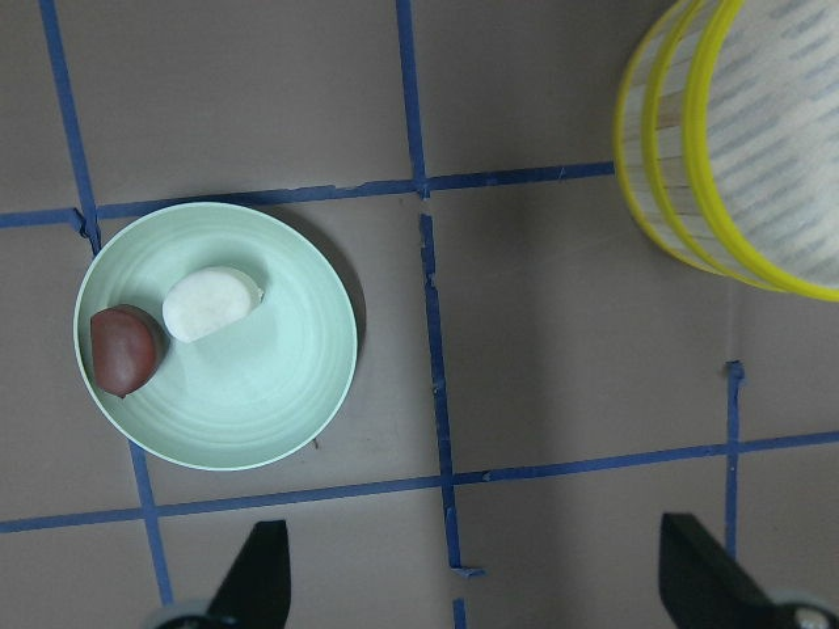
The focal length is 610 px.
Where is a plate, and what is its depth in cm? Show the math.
Pixel: (237, 399)
Edge pixels: (75, 336), (355, 336)
Apparent span = 355 - 75 = 280 px
Real span ≈ 19.8 cm
Distance from the camera = focal length * real span / apparent span = 610 * 19.8 / 280 = 43.1 cm
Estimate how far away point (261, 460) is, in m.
0.466
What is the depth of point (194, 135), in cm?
43.3
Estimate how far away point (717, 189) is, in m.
0.368
